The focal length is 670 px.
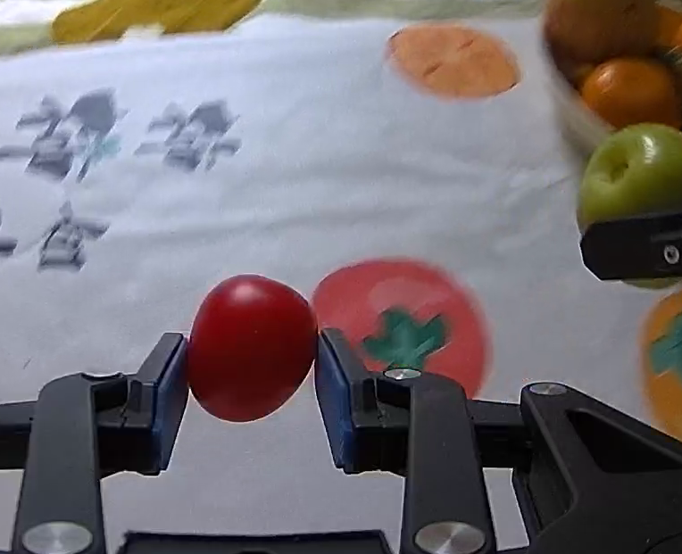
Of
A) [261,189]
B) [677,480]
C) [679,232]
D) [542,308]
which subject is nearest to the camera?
[677,480]

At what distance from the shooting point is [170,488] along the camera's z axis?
0.756 ft

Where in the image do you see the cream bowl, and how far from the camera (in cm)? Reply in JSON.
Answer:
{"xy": [574, 115], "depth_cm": 33.1}

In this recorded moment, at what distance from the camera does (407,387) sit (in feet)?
0.353

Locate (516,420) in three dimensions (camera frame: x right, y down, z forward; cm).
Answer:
(2.9, 2.4, 10.4)

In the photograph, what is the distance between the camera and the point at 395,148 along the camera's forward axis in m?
0.345

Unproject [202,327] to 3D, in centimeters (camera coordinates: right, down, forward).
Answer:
(-3.0, 1.1, 14.3)

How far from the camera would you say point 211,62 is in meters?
0.381

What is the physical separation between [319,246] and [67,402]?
0.214m

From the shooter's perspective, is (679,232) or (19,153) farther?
(19,153)

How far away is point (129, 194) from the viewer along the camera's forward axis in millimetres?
313

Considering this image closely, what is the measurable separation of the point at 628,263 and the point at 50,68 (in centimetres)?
34.8

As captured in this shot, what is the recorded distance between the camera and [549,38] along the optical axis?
360 millimetres

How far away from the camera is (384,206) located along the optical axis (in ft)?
1.054

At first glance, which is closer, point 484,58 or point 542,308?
point 542,308

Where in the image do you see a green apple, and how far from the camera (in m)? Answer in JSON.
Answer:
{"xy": [645, 173], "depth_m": 0.190}

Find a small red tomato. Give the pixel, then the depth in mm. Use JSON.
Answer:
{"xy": [253, 360], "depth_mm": 140}

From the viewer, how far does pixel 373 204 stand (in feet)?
1.052

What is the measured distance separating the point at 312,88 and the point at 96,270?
16.5 cm

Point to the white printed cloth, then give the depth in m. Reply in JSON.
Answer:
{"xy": [266, 186], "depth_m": 0.322}

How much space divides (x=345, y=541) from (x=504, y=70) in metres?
0.378
